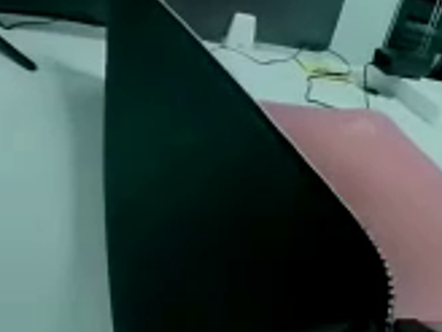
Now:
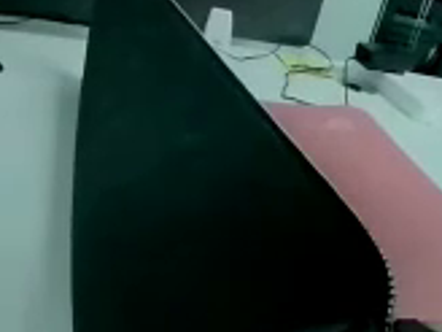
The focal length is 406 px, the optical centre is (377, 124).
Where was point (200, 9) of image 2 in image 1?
[224, 13]
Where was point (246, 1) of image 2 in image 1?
[269, 6]
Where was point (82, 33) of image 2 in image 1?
[100, 34]
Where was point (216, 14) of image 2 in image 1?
[240, 19]
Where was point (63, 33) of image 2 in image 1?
[85, 34]
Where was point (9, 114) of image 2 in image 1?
[46, 113]
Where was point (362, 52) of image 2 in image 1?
[380, 58]
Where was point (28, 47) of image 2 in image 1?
[57, 47]
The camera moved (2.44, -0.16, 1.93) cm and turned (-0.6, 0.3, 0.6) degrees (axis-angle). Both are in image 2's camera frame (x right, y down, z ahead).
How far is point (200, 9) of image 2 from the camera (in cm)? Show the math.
Match in image 1: (224, 13)
Lens distortion: too large to triangulate
Depth ≈ 57.2 cm
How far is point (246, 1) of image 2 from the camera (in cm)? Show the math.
Match in image 1: (269, 6)
Lens distortion: too large to triangulate
Depth ≈ 60.2 cm
